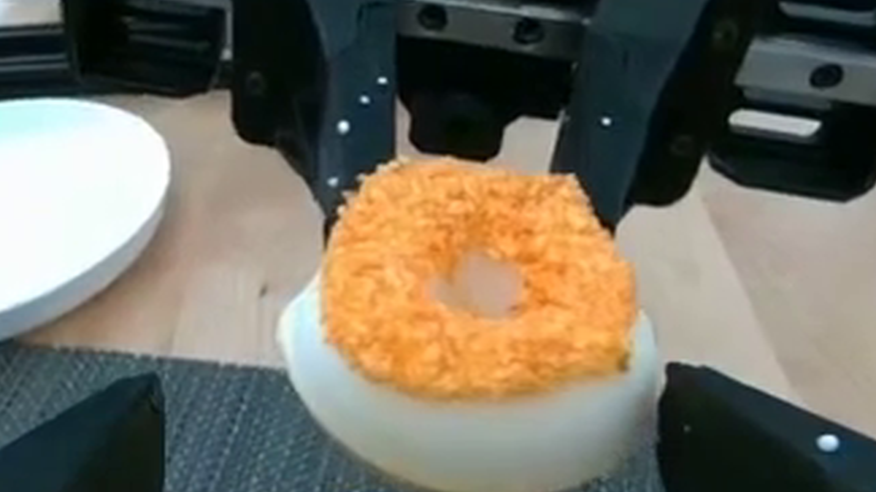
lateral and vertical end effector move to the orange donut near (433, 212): right: 0.5 centimetres, up: 1.9 centimetres
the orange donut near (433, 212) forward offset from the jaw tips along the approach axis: 1.5 centimetres
